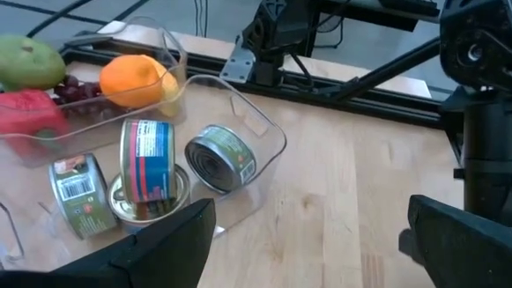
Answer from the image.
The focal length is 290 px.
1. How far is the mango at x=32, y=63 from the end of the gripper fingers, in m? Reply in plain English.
The separation between the fingertips and the mango at x=32, y=63 measures 0.442 meters.
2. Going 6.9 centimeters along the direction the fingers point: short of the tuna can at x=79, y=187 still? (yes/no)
yes
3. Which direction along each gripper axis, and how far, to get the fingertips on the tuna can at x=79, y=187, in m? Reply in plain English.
The TCP reaches the tuna can at x=79, y=187 after a tool-frame translation of 0.200 meters left, 0.060 meters down and 0.138 meters forward.
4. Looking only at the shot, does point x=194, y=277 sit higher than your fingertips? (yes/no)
No.
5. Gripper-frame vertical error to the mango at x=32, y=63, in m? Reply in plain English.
The TCP, moving up or down in the tool frame to center on the mango at x=32, y=63, needs to go 0.043 meters up.
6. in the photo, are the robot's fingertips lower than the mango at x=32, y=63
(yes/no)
Yes.
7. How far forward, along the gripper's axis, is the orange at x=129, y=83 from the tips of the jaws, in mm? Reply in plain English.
The gripper's remaining advance to be level with the orange at x=129, y=83 is 284 millimeters.
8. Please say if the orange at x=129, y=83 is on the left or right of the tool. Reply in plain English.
To center on the orange at x=129, y=83, the arm must translate left.
